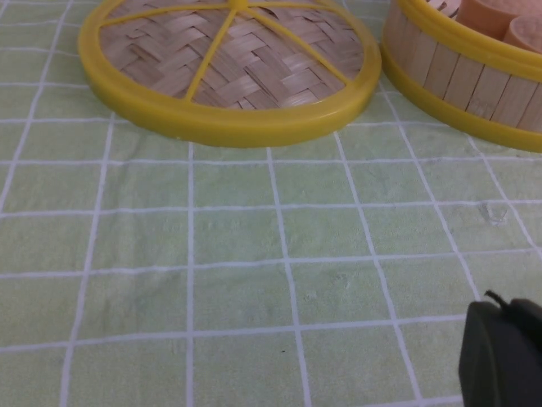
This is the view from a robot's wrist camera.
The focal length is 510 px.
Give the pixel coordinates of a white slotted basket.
I don't see the white slotted basket anywhere in the frame.
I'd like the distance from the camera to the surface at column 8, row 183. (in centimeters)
About 28.3cm.
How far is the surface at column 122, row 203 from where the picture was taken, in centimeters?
Maybe 27.9cm.
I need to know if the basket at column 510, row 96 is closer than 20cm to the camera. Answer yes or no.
No.
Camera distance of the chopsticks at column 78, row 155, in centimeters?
The camera can't see the chopsticks from here.
